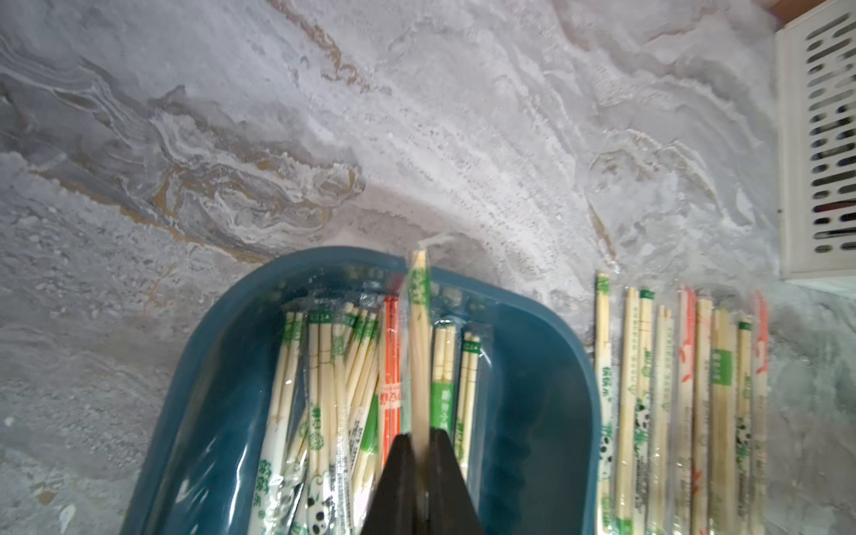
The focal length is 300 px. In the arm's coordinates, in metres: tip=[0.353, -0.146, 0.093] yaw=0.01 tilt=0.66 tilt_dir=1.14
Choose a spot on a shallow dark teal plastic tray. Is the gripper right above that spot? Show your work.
Shallow dark teal plastic tray: pixel (542, 417)
Going straight down, the gripper lands at: (382, 393)
Offset right in the image ≈ 0.080 m
Offset up in the image ≈ -0.011 m
Image right, in the arm's axes = (cos(yaw), sin(yaw)) = (cos(0.01), sin(0.01)) = (1.000, 0.010)
Image up, in the arm's axes = (-sin(yaw), cos(yaw)) = (-0.010, 1.000)
Move = offset right × image right + offset up × image up = 0.080 × (1.000, 0.010) + (-0.011) × (-0.010, 1.000) = (0.080, -0.010) m
Target = tip + move = (0.353, -0.146) + (0.080, -0.010) = (0.433, -0.156) m
Distance to move = √(0.080² + (-0.010)²) = 0.081 m
Lined up (within 0.02 m)? 0.081 ≥ 0.02, so no
